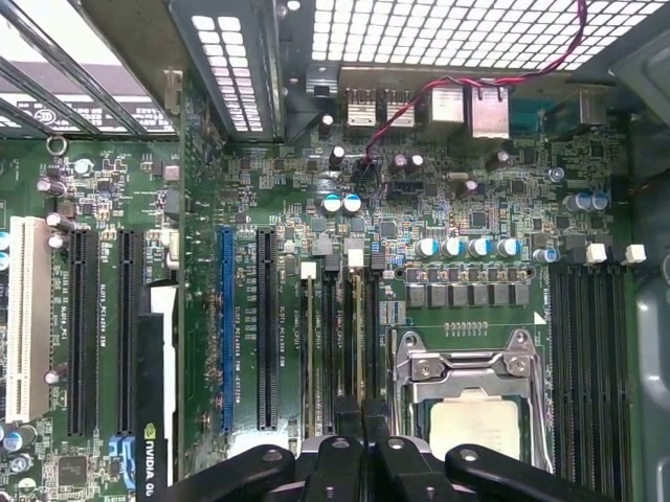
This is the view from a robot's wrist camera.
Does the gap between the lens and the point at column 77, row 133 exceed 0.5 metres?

No.

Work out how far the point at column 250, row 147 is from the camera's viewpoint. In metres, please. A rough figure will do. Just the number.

0.20

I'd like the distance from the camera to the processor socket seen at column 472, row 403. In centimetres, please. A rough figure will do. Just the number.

19

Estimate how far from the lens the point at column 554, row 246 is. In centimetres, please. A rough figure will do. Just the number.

21

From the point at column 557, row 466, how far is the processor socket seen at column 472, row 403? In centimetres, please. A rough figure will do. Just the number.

6

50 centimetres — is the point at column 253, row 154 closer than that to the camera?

Yes.

